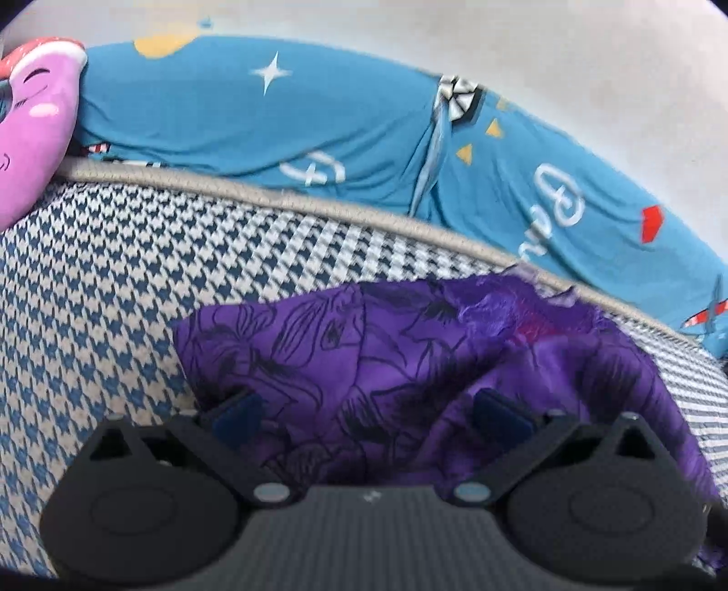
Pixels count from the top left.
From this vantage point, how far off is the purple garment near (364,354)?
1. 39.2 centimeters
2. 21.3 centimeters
2

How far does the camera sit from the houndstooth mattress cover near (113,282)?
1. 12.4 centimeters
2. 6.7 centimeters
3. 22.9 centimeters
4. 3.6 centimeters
3

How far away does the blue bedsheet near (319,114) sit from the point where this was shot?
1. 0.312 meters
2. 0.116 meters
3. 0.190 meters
1

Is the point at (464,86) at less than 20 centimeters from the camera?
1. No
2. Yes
1

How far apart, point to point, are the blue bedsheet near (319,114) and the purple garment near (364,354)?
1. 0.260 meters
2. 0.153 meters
1

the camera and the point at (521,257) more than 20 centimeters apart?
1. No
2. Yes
2

